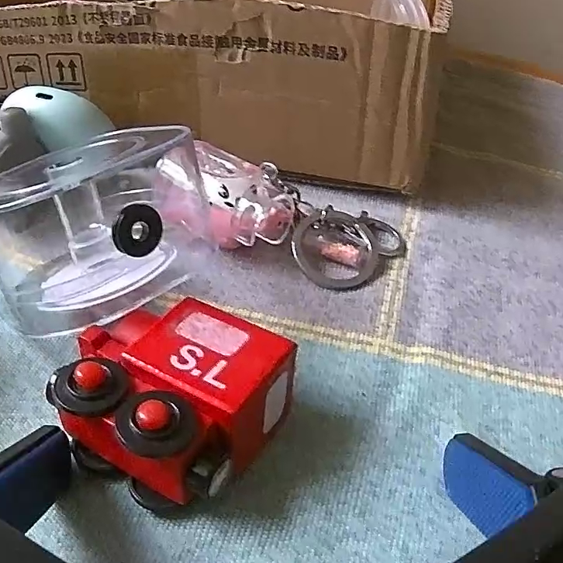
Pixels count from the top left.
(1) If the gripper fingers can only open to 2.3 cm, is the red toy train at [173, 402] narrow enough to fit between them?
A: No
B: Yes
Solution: A
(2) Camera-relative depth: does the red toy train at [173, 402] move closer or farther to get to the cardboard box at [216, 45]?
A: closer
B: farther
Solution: B
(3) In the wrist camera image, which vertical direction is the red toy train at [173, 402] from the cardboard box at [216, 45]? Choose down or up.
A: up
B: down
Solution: B
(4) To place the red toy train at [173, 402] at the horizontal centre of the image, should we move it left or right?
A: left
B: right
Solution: B
